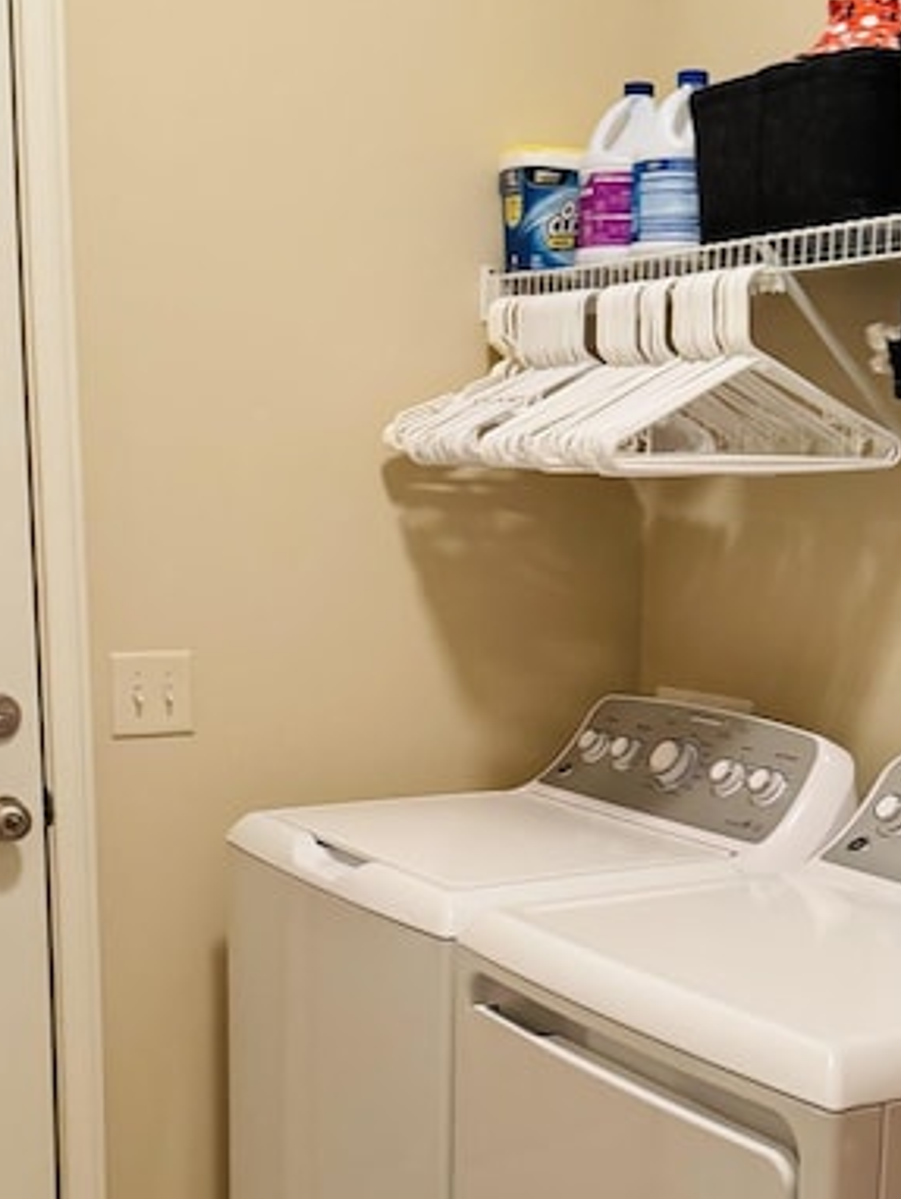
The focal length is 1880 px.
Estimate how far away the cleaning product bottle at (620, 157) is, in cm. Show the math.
Edge pixels: (635, 81), (594, 257)
True size: about 24.6 cm
Size in pixels = sqrt((635 - 594)^2 + (257 - 81)^2) = 181 px
Depth = focal length * true size / size in pixels = 1880 * 24.6 / 181 = 255.5 cm
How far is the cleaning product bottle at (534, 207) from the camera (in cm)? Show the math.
Edge pixels: (539, 155), (539, 272)
True size: about 17.2 cm
Size in pixels = 272 - 155 = 117 px
Depth = focal length * true size / size in pixels = 1880 * 17.2 / 117 = 276.4 cm
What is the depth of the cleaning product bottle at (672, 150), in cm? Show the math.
Edge pixels: (679, 72), (670, 249)
True size: about 23.1 cm
Size in pixels = sqrt((679 - 670)^2 + (249 - 72)^2) = 177 px
Depth = focal length * true size / size in pixels = 1880 * 23.1 / 177 = 245.4 cm
